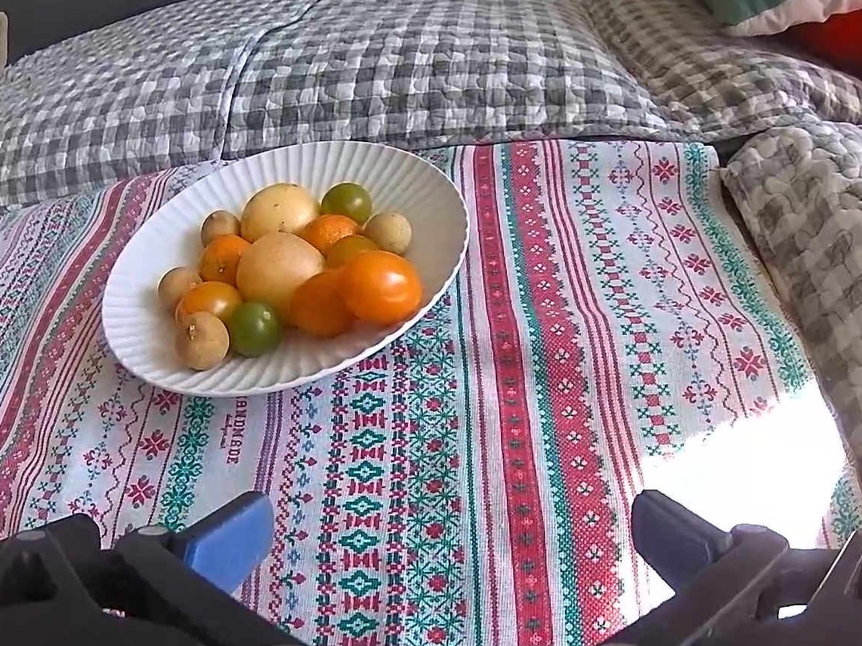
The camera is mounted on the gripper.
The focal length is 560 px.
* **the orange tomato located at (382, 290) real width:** 1.4 in.
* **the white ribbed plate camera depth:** 13.1 in.
